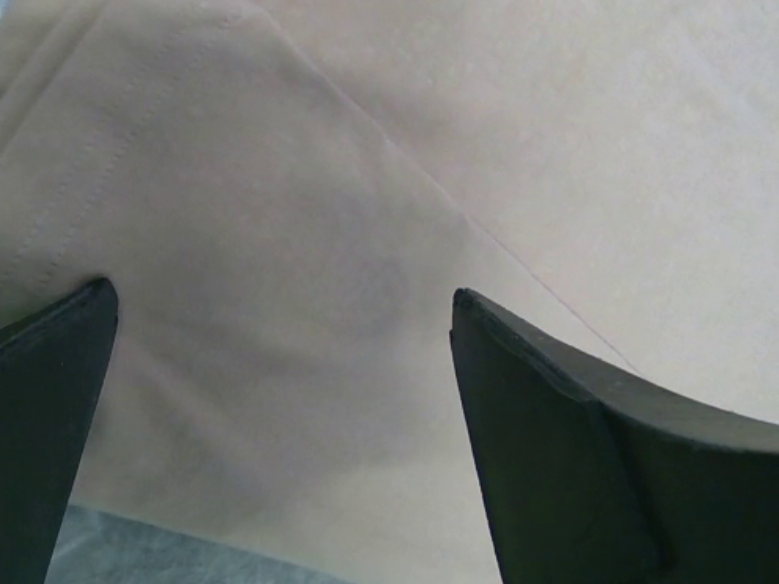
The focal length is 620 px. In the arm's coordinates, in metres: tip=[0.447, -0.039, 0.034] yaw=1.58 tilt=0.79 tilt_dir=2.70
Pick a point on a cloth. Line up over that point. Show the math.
Cloth: at (519, 93)
Spot straight below the gripper: (252, 280)
Gap right in the picture ≈ 0.085 m
Gap up in the picture ≈ 0.052 m
Picture right, in the arm's axes = (cos(yaw), sin(yaw)) = (cos(1.58), sin(1.58)) = (-0.009, 1.000)
Picture up, in the arm's axes = (-sin(yaw), cos(yaw)) = (-1.000, -0.009)
Move = gap right × picture right + gap up × picture up = 0.085 × (-0.009, 1.000) + 0.052 × (-1.000, -0.009) = (-0.053, 0.085) m
New position = tip + move = (0.447, -0.039) + (-0.053, 0.085) = (0.394, 0.046) m
Distance to move = √((-0.053)² + 0.085²) = 0.100 m
Lined up already (within 0.02 m)? 0.100 ≥ 0.02, so no
